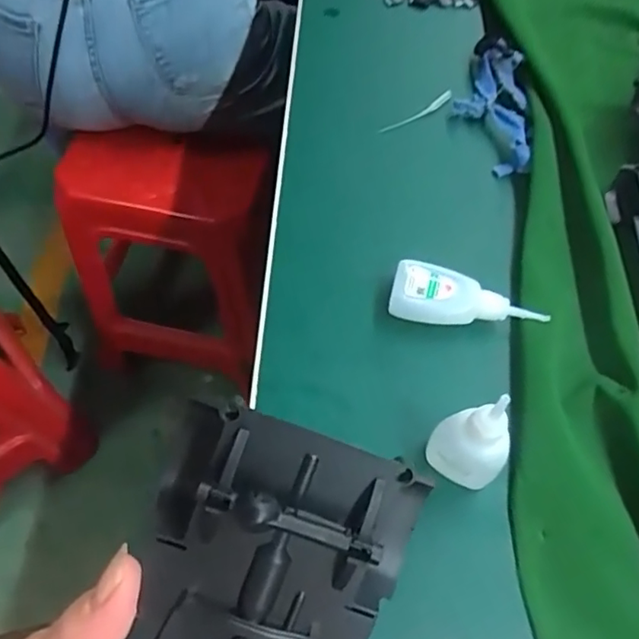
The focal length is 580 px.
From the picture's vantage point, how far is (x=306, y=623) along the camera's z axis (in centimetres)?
16.8

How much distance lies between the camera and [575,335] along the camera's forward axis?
328 mm

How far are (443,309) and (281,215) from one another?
124 millimetres

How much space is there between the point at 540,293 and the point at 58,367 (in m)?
1.00

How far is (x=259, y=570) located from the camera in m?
0.17

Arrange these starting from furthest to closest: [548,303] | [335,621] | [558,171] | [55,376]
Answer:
[55,376] > [558,171] > [548,303] > [335,621]

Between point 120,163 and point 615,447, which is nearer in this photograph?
point 615,447

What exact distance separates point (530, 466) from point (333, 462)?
0.17m

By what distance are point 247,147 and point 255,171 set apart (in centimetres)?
3.7

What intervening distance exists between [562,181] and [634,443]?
171 millimetres

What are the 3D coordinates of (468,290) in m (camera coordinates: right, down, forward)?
(0.084, -0.016, 0.328)

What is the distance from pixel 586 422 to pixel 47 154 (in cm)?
116.4

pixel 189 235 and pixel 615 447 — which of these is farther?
pixel 189 235

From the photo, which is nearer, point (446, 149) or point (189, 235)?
point (446, 149)

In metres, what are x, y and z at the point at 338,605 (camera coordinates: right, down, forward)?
(0.005, 0.083, 0.169)

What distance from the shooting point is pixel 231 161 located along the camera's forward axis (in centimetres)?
75.4

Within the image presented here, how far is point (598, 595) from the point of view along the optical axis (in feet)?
0.88

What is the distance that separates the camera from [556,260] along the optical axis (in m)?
0.35

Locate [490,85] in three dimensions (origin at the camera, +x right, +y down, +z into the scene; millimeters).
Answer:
(128, -175, 433)

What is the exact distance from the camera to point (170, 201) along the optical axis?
767mm

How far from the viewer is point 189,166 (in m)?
0.77

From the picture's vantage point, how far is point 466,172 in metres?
0.44

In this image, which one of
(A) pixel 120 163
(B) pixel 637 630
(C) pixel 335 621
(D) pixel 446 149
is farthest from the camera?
(A) pixel 120 163
